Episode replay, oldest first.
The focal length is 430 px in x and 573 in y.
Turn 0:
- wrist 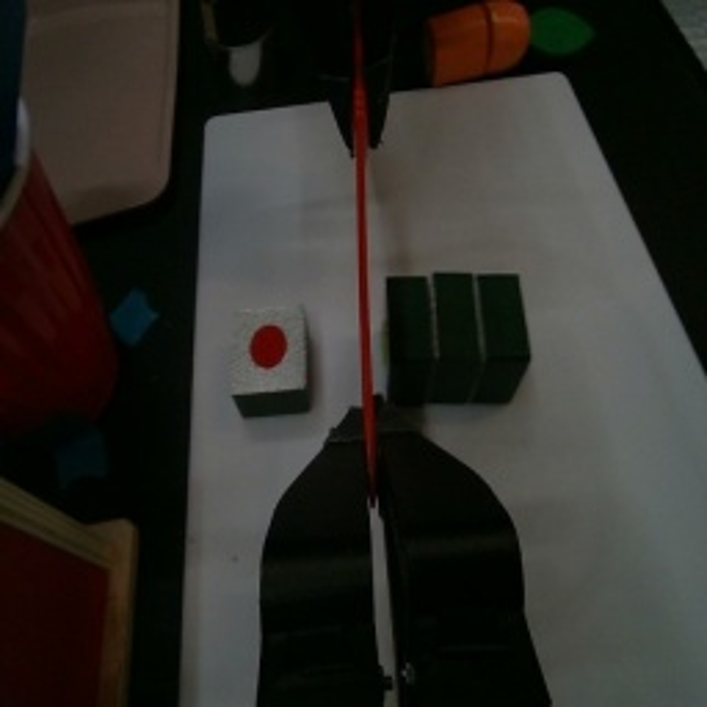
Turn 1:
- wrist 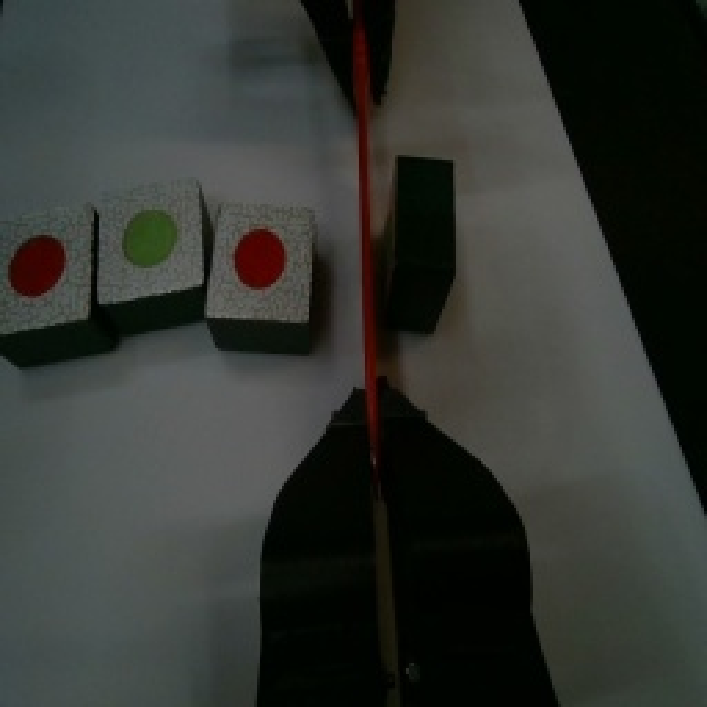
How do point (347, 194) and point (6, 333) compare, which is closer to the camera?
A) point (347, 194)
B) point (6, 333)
B)
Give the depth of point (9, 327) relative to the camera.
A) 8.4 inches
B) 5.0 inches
B)
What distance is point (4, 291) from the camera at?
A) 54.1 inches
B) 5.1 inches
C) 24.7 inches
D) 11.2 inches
B)
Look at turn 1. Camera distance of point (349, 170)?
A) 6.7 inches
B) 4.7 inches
A)
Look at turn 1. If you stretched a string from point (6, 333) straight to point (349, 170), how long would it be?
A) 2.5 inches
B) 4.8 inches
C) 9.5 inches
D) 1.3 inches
B)
